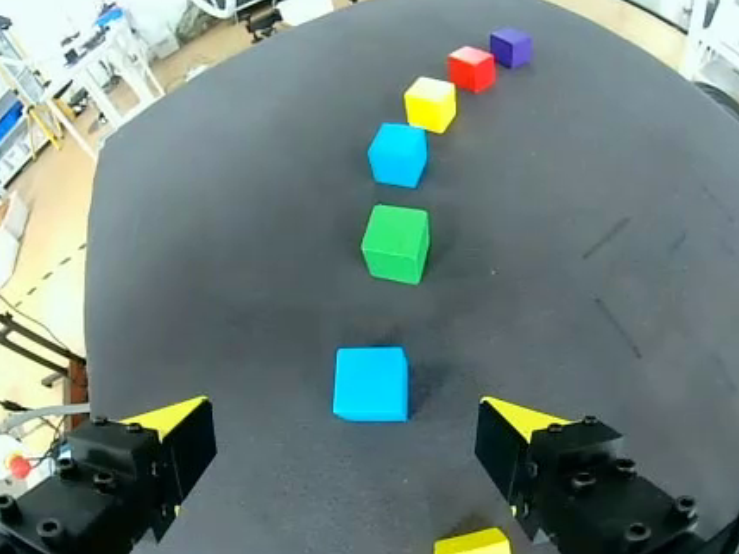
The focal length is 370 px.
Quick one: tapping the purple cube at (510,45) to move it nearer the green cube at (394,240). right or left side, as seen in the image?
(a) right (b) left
a

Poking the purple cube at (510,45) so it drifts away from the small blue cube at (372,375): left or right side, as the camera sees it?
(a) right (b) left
b

